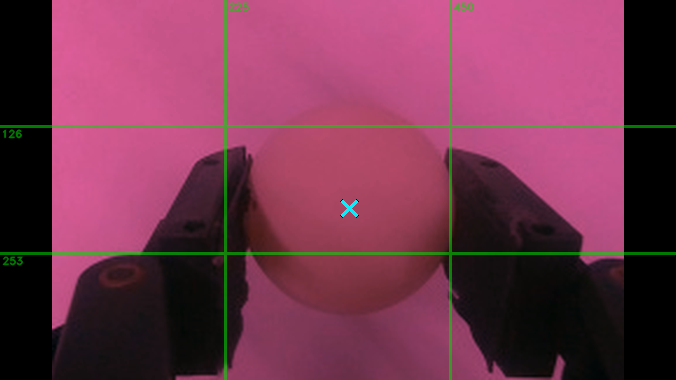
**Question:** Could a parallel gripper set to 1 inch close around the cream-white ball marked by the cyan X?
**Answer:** no

